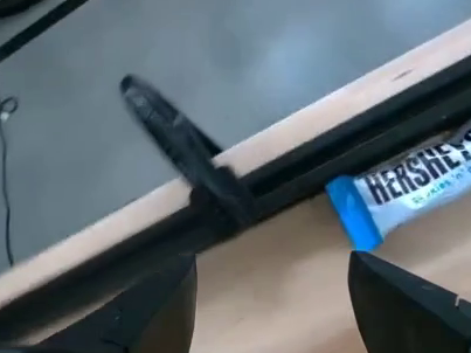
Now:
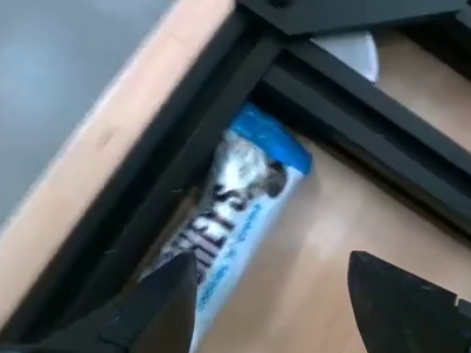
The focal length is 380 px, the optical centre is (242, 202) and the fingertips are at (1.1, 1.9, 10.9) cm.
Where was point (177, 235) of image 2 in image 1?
[424, 149]
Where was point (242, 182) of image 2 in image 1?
out of view
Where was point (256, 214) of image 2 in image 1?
out of view
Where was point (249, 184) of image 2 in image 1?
out of view
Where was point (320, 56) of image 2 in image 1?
out of view
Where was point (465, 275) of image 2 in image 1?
out of view
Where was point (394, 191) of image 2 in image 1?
out of view
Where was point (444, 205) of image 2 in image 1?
out of view
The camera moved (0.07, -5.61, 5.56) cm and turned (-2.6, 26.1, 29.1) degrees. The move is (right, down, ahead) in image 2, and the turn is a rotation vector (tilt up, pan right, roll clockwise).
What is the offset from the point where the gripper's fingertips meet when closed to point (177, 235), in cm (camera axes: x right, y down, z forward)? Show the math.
In image 1: (424, 149)
Lens distortion: small
Without the rotation = (424, 149) rotated by (2.6, -26.1, -29.1) degrees = (198, 102)
Disparity in y = 102 - 235 = -133 px
Pixels from centre = 102 - 202 = -100 px
Depth = (focal length · move down - pixels from centre · move ahead) / disparity = (380 · (-5.61) - (-100) · 5.56) / (-133) = (-2131.8 - (-556)) / (-133) = -1575.8 / (-133) = 11.8 cm
Right of the camera = (x - centre x) · depth / focal length = (177 - 242) · 11.8 / 380 = -2.0 cm
Down from the camera = (y - centre y) · depth / focal length = (235 - 202) · 11.8 / 380 = 1.0 cm
Offset = (right, down, depth) - fingertips = (-2.0, 1.0, 11.8) - (1.1, 1.9, 10.9) = (-3.1, -0.9, 0.9) cm
If I closed now, would that point be between the fingertips? maybe
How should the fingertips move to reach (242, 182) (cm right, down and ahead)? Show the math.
In image 1: out of view, so can't triangulate
Estimated depth ≈ 11.8 cm
Right of the camera = (x - centre x) · depth / focal length = (242 - 242) · 11.8 / 380 = 0.0 cm
Down from the camera = (y - centre y) · depth / focal length = (182 - 202) · 11.8 / 380 = -0.6 cm
Offset = (right, down, depth) - fingertips = (0.0, -0.6, 11.8) - (1.1, 1.9, 10.9) = (-1.1, -2.5, 0.9) cm
If I closed now, would that point be between the fingertips? no
